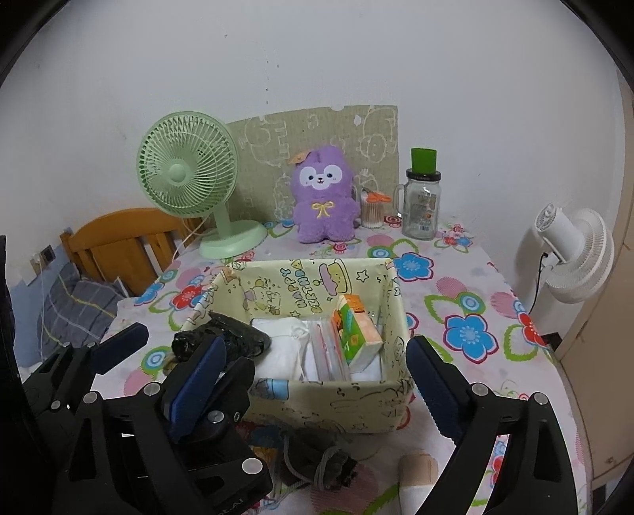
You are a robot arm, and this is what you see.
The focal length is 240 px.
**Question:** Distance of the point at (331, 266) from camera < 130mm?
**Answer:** Nope.

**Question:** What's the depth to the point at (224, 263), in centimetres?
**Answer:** 49.4cm.

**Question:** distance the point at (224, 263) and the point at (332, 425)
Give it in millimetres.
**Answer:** 405mm.

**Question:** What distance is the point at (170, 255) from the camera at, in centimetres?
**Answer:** 71.7cm.

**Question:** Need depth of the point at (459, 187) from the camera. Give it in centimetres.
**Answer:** 53.2cm.

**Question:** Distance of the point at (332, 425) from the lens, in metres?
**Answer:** 0.179m.

